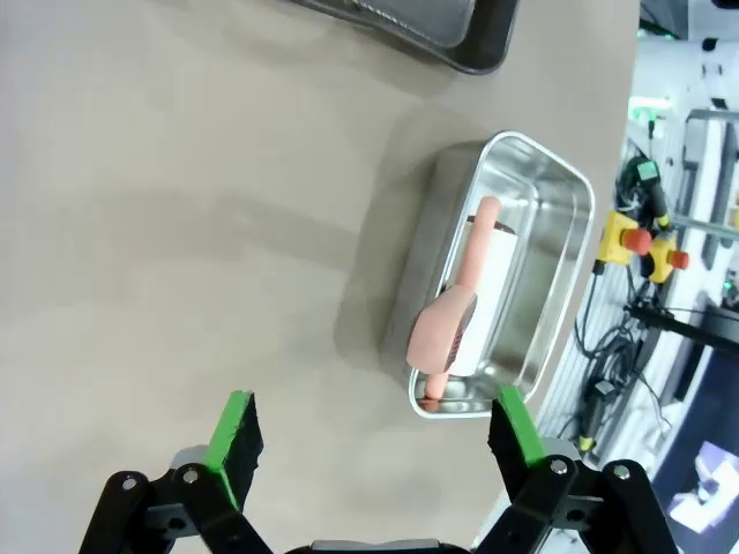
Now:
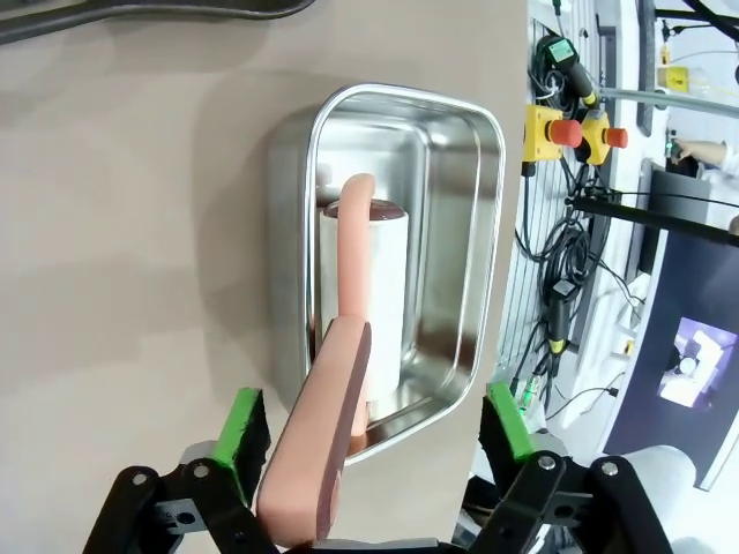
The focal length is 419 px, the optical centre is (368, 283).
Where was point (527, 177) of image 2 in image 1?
[596, 274]
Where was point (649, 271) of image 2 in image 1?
[683, 399]
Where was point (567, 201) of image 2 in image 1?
[625, 308]
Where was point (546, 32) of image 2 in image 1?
[638, 153]
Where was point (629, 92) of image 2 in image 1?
[700, 223]
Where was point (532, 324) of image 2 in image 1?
[568, 417]
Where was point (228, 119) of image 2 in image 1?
[414, 131]
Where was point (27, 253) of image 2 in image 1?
[248, 159]
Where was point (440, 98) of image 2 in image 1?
[558, 159]
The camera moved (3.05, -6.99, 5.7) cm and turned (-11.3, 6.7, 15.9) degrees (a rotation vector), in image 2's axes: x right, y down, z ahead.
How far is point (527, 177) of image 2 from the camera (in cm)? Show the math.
Same point in image 1: (596, 274)
Lens distortion: too large to triangulate
Depth: about 58.2 cm
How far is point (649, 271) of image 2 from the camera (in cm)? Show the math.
Same point in image 1: (683, 399)
Lens distortion: too large to triangulate
Depth: about 103.4 cm
